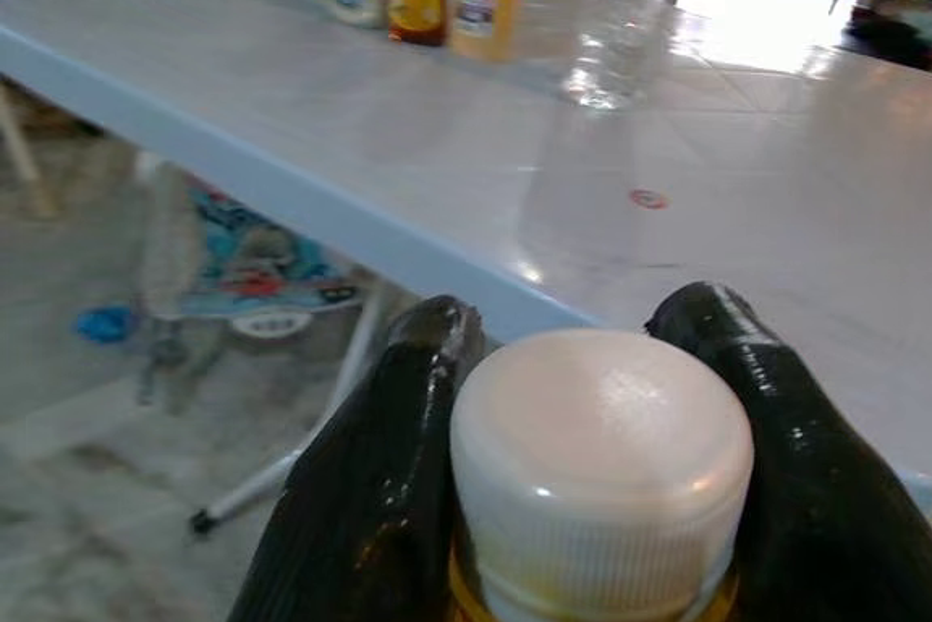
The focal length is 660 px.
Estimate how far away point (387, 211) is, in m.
0.34
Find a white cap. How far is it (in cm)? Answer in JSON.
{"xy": [602, 449], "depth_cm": 5.9}
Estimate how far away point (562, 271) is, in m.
0.32
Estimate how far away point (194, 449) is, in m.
1.03
